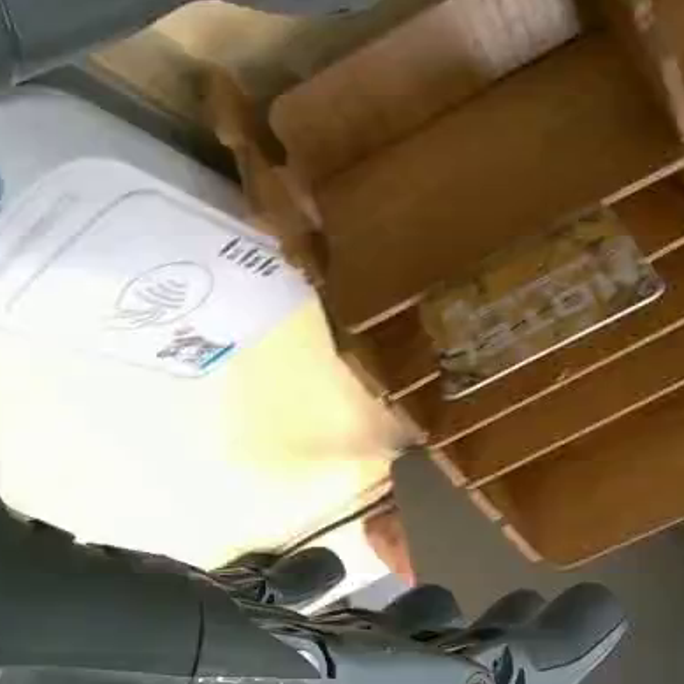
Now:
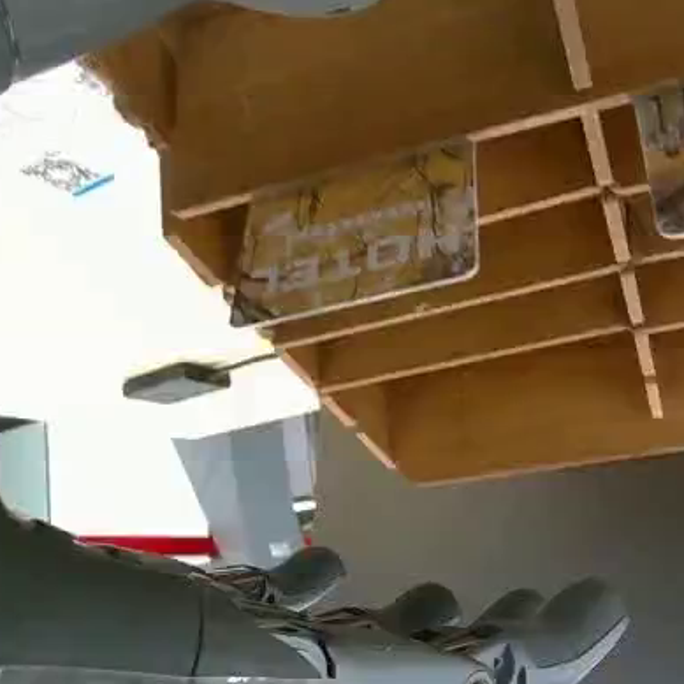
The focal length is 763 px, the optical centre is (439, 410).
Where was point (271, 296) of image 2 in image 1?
[477, 362]
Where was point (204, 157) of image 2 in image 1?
[361, 281]
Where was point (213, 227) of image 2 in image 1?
[372, 345]
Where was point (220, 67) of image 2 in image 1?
[361, 206]
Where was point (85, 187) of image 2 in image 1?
[207, 361]
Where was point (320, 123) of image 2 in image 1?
[467, 224]
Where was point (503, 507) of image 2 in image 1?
[624, 594]
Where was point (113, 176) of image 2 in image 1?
[234, 344]
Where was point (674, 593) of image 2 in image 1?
out of view
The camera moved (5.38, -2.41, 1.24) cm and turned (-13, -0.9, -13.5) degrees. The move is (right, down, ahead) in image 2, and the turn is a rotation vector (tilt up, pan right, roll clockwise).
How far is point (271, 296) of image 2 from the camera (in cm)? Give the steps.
In image 1: (477, 362)
Lens distortion: small
Corrected for the turn = (477, 362) rotated by (13, 0.9, 13.5) degrees = (522, 196)
Disparity in x = 522 - 271 = 251 px
Pixels from centre = 522 - 439 = 83 px
Depth = (focal length * move right - pixels from centre * move ahead) / disparity = (763 * 5.38 - 83 * 1.24) / 251 = (4104.94 - 102.92) / 251 = 4002.02 / 251 = 15.9 cm
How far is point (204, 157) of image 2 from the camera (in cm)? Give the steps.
In image 1: (361, 281)
Lens distortion: small
Corrected for the turn = (361, 281) rotated by (13, 0.9, 13.5) degrees = (424, 80)
Disparity in x = 424 - 204 = 220 px
Pixels from centre = 424 - 439 = -15 px
Depth = (focal length * move right - pixels from centre * move ahead) / disparity = (763 * 5.38 - (-15) * 1.24) / 220 = (4104.94 - (-18.6)) / 220 = 4123.54 / 220 = 18.7 cm
